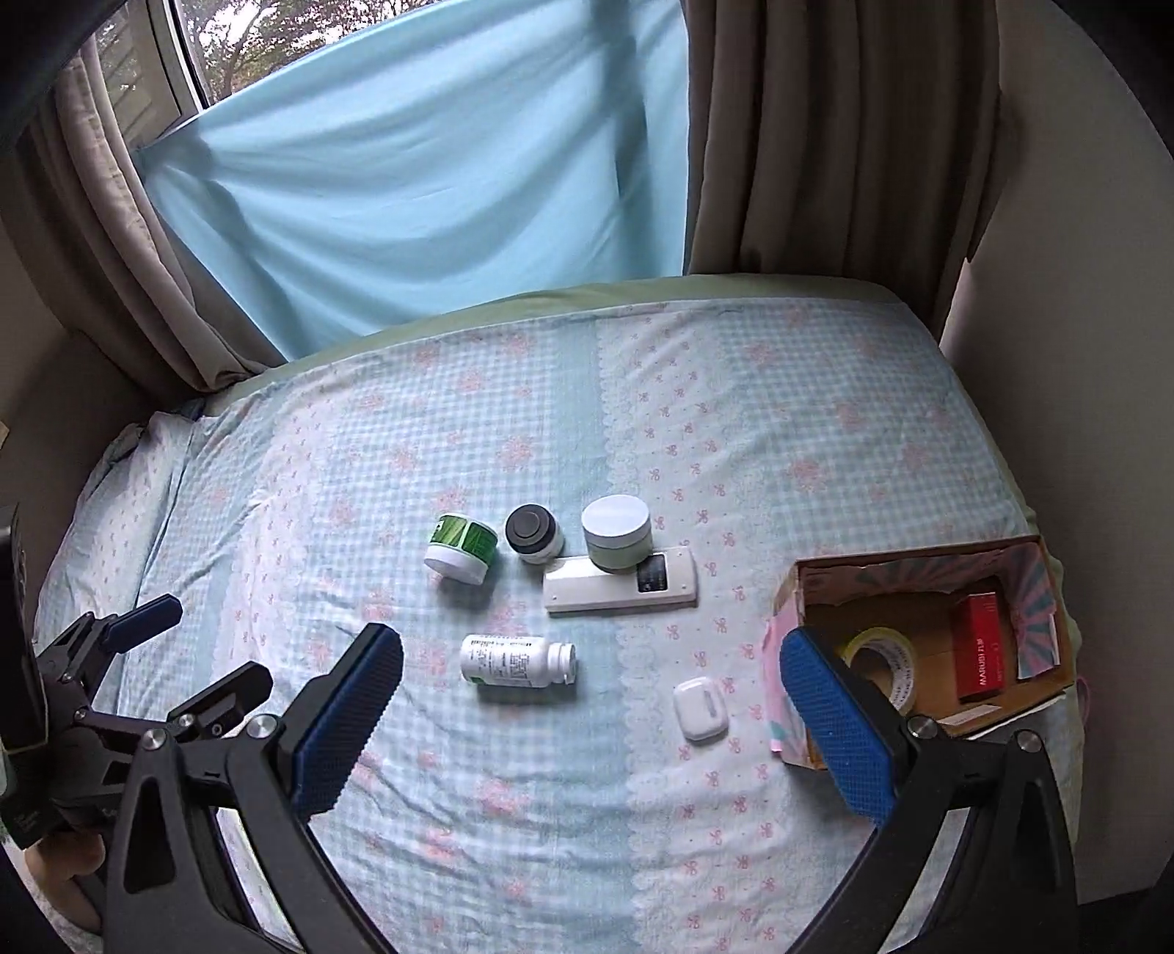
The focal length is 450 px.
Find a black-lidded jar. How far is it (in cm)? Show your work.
Position in the image: (532, 531)
Endpoints: (518, 507), (547, 561)
Apparent span = √((547 - 518)² + (561 - 507)²) = 61 px
Physical span ≈ 6.3 cm
Depth = focal length · physical span / apparent span = 450 · 6.3 / 61 = 46.5 cm
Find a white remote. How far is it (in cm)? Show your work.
Position in the image: (577, 584)
Endpoints: (543, 588), (695, 573)
Apparent span = √((695 - 543)² + (588 - 573)²) = 153 px
Physical span ≈ 15.5 cm
Depth = focal length · physical span / apparent span = 450 · 15.5 / 153 = 45.6 cm
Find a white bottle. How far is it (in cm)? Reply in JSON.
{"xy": [491, 660], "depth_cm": 39.1}
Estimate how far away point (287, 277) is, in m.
0.82
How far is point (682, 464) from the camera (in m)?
0.52
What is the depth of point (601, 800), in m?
0.35
